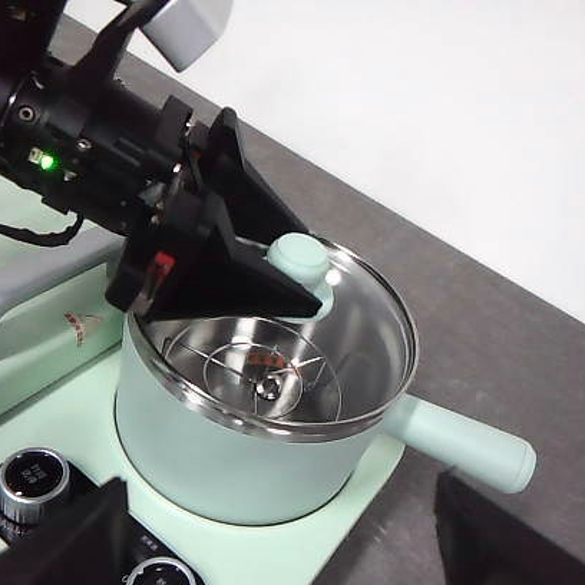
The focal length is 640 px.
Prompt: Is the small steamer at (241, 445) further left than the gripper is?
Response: Yes.

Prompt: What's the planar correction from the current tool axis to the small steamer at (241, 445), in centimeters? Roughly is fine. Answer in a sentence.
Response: Shift 2 centimetres to the left and 8 centimetres down.

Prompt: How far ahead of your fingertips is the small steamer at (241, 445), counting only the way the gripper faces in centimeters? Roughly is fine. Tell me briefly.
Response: 16 centimetres along the approach axis.

